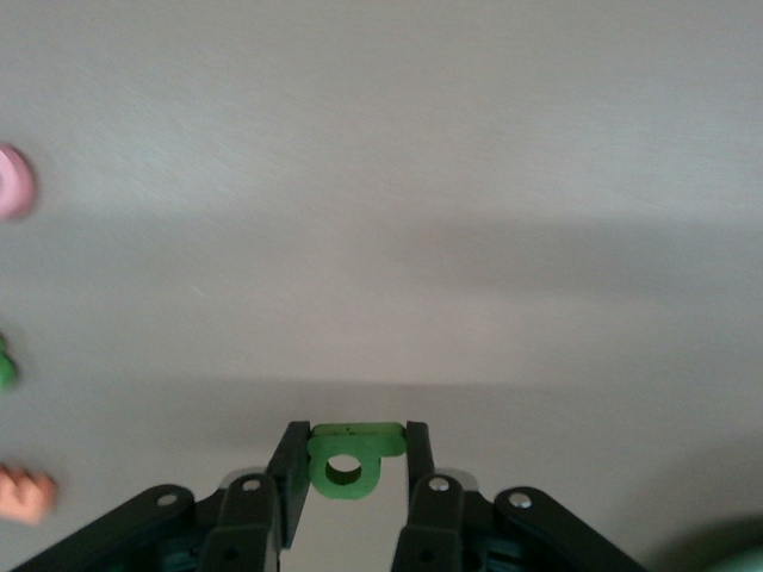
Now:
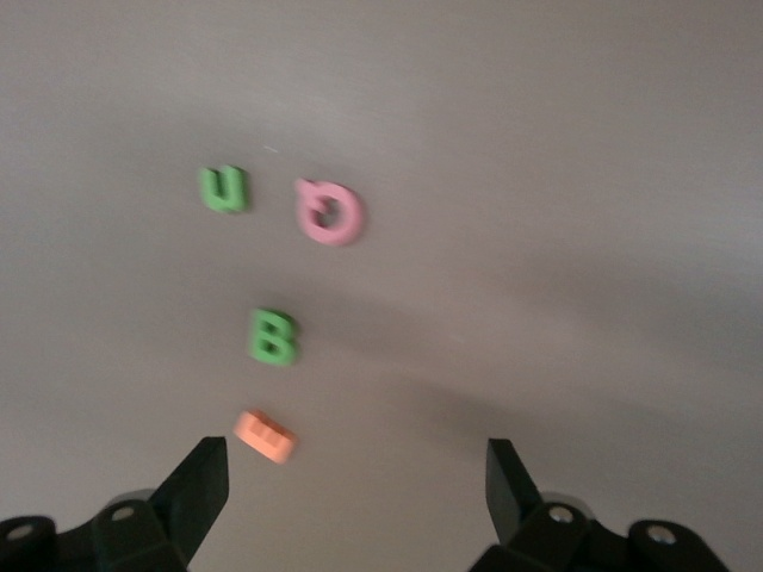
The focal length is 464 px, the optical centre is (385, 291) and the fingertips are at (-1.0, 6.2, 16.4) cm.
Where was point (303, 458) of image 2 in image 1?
[71, 506]
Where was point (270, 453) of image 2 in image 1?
[22, 516]
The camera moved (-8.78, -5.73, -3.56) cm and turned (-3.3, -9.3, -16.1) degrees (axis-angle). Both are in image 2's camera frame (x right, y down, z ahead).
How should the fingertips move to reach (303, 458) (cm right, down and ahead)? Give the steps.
Match in image 1: (71, 506)
Lens distortion: small
With the camera's turn undone = (71, 506) rotated by (3.3, 9.3, 16.1) degrees = (138, 382)
Parallax in x = 138 − 303 = -165 px
Pixels from centre = 138 − 385 = -247 px
Depth = (focal length × move right − pixels from centre × move ahead) ÷ parallax = (464 × (-8.78) − (-247) × (-3.56)) ÷ (-165) = (-4073.92 − 879.32) ÷ (-165) = -4953.24 ÷ (-165) = 30.0 cm
Right of the camera = (x − centre x) × depth ÷ focal length = (303 − 385) × 30.0 ÷ 464 = -5.3 cm
Down from the camera = (y − centre y) × depth ÷ focal length = (458 − 291) × 30.0 ÷ 464 = 10.8 cm
Offset = (right, down, depth) − fingertips = (-5.3, 10.8, 30.0) − (-1.0, 6.2, 16.4) = (-4.3, 4.6, 13.6) cm
Between the fingers? no
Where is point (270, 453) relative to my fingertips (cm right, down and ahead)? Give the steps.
Match in image 1: (22, 516)
Lens distortion: small
With the camera's turn undone = (22, 516) rotated by (3.3, 9.3, 16.1) degrees = (98, 377)
Parallax in x = 98 − 270 = -172 px
Pixels from centre = 98 − 385 = -287 px
Depth = (focal length × move right − pixels from centre × move ahead) ÷ parallax = (464 × (-8.78) − (-287) × (-3.56)) ÷ (-172) = (-4073.92 − 1021.72) ÷ (-172) = -5095.64 ÷ (-172) = 29.6 cm
Right of the camera = (x − centre x) × depth ÷ focal length = (270 − 385) × 29.6 ÷ 464 = -7.3 cm
Down from the camera = (y − centre y) × depth ÷ focal length = (453 − 291) × 29.6 ÷ 464 = 10.3 cm
Offset = (right, down, depth) − fingertips = (-7.3, 10.3, 29.6) − (-1.0, 6.2, 16.4) = (-6.3, 4.1, 13.2) cm
Between the fingers? no
